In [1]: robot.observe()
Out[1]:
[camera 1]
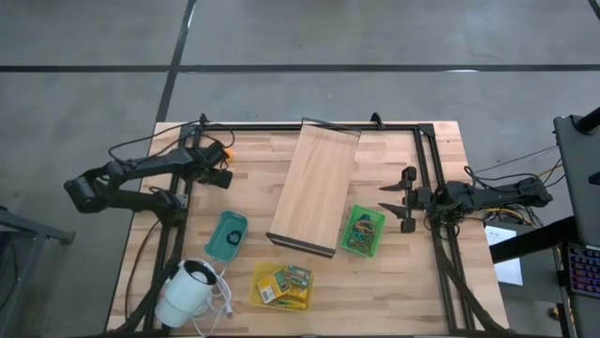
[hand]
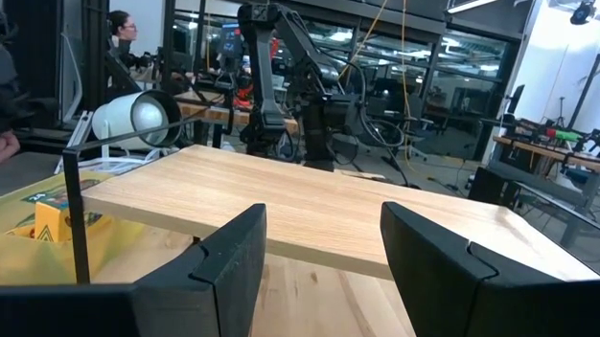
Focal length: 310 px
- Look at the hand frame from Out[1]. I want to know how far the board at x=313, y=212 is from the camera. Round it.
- 27 cm
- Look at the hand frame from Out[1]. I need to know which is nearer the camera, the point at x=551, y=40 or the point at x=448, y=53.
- the point at x=551, y=40
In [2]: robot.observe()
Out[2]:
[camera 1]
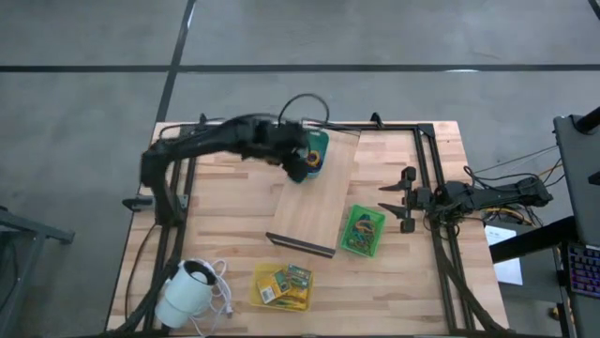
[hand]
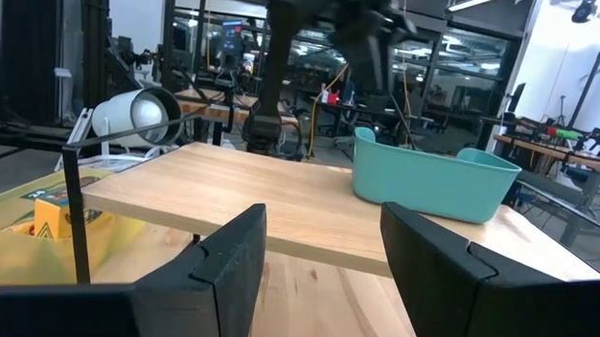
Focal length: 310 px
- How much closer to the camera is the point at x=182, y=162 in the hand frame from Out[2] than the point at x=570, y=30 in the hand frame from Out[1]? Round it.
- 307 cm
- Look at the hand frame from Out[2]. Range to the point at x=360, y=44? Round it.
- 34 cm
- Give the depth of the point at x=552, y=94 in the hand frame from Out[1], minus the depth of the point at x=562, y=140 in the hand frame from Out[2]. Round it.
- 50 cm
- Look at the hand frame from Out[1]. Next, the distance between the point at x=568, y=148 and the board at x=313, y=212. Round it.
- 365 cm
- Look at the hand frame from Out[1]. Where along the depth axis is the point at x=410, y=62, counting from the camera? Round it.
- 431 cm
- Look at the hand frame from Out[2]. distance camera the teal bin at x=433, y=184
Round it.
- 29 cm
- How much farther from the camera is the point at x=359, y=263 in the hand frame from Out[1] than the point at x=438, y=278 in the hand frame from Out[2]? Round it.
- 14 cm
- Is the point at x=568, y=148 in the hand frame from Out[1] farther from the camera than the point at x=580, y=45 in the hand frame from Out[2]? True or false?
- false
